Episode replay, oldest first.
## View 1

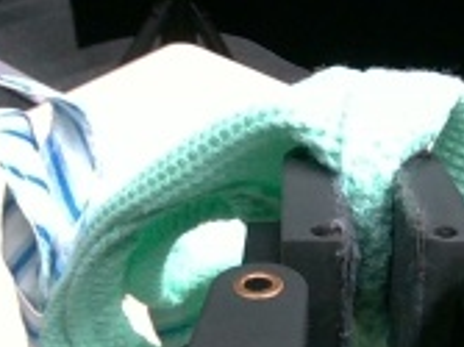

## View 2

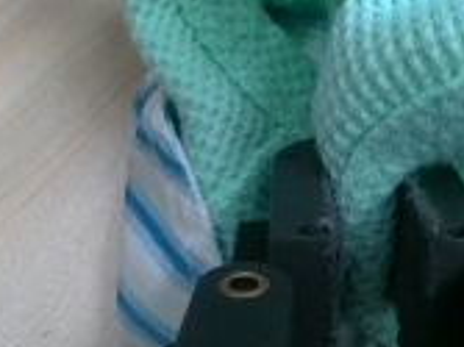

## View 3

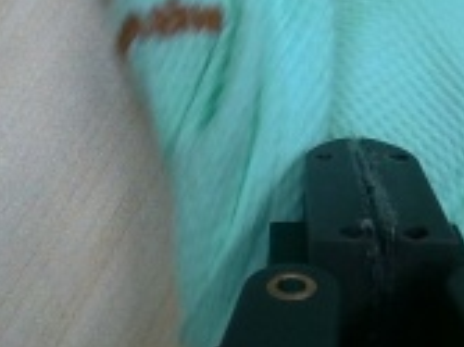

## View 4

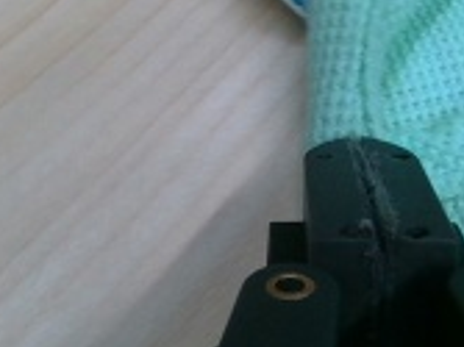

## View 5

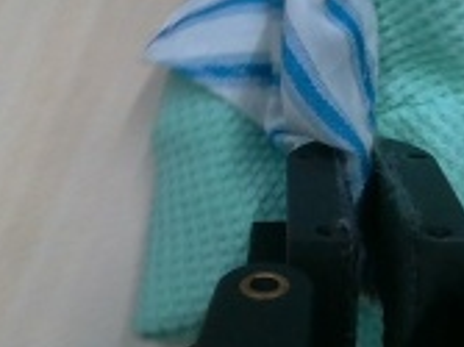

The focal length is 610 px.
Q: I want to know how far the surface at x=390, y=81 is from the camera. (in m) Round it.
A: About 0.10 metres
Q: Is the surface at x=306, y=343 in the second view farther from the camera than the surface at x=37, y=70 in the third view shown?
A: No
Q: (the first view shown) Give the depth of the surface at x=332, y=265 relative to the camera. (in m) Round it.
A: About 0.08 metres
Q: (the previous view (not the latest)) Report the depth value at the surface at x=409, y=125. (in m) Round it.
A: About 0.10 metres
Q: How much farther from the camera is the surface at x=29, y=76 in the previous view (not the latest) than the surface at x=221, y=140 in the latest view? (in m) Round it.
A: 0.02 metres
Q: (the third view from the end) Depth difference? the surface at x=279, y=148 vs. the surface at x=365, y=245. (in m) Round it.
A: About 0.02 metres
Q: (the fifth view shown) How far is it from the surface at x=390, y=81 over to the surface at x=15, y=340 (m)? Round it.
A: About 0.09 metres
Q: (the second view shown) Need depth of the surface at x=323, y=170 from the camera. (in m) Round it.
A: About 0.09 metres
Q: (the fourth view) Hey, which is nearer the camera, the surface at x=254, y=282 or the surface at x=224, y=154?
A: The surface at x=254, y=282
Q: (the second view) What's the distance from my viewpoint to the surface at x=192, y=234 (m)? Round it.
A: About 0.10 metres
